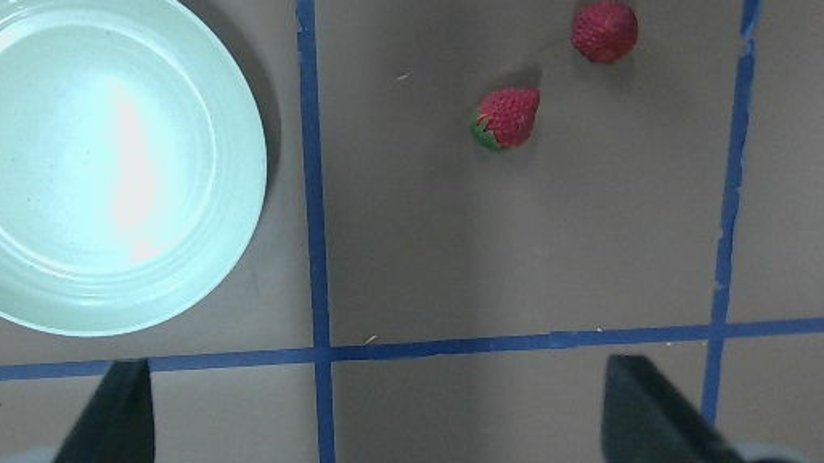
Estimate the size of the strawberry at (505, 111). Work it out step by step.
Real size ≈ 3.1 cm
Opposite edges: (505, 90), (505, 148)
Apparent size = 148 − 90 = 58 px
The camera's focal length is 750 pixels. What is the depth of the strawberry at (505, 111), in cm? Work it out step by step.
Distance = focal length × real size / apparent size = 750 × 3.1 / 58 = 40.1 cm
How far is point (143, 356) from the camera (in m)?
0.455
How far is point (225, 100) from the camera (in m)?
0.400
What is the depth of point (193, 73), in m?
0.398
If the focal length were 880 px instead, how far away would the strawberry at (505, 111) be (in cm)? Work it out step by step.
Distance = focal length × real size / apparent size = 880 × 3.1 / 58 = 47.0 cm
